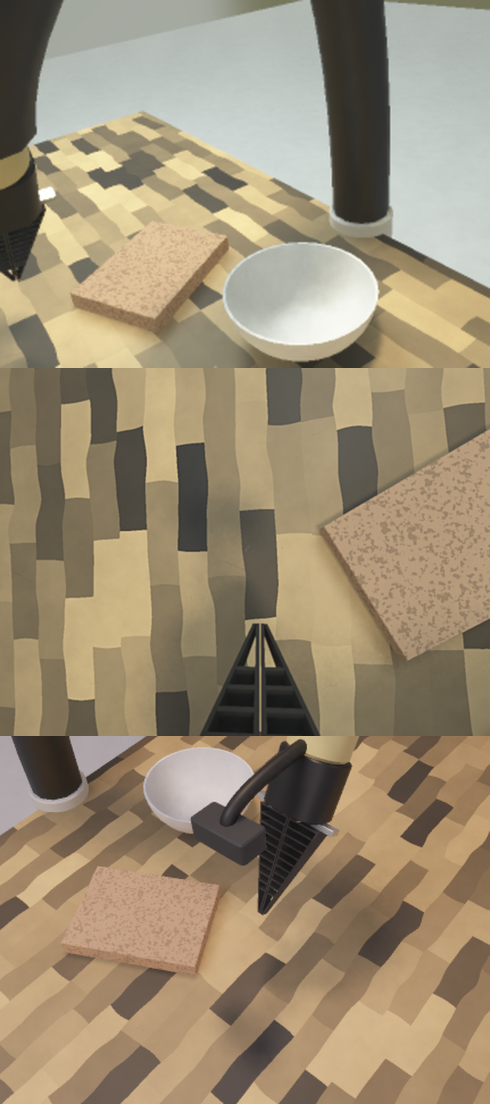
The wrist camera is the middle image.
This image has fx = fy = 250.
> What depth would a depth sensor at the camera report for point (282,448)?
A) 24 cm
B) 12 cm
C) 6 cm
A) 24 cm
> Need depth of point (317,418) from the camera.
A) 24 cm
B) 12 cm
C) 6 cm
A) 24 cm
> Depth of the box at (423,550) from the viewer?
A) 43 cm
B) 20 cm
B) 20 cm
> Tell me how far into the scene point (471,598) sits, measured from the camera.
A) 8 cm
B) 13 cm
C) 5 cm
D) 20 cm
D) 20 cm
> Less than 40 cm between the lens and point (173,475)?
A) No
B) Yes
B) Yes
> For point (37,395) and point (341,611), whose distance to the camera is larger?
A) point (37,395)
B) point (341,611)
A) point (37,395)
